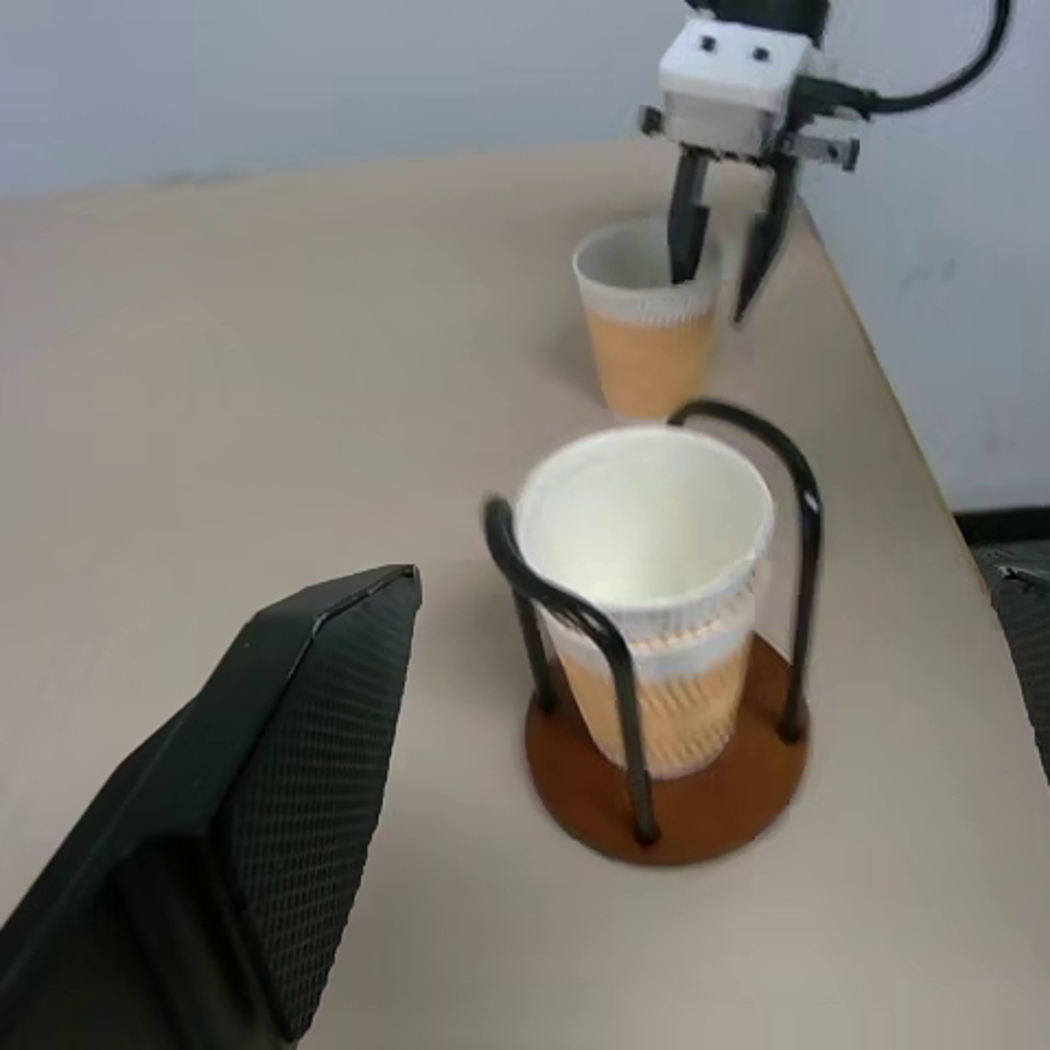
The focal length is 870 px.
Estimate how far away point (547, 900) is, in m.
0.284
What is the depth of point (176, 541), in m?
0.413
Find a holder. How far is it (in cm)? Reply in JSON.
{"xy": [718, 814], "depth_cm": 28.9}
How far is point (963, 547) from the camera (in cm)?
37.1
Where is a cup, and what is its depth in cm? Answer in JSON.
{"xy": [650, 322], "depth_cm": 39.2}
